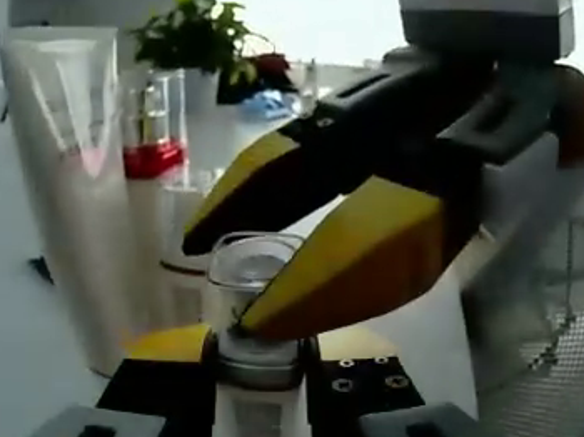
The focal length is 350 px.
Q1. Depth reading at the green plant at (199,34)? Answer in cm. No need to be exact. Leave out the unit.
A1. 84

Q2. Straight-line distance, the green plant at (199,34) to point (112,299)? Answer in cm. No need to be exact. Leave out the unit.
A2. 90

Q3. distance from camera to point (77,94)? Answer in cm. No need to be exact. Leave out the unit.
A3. 10

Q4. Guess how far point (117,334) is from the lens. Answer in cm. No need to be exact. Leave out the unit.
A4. 14

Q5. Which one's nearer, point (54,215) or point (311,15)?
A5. point (54,215)

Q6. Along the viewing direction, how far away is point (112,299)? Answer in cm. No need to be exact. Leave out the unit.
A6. 13

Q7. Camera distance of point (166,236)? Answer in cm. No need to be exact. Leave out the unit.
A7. 15

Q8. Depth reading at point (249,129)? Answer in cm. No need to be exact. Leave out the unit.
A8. 76

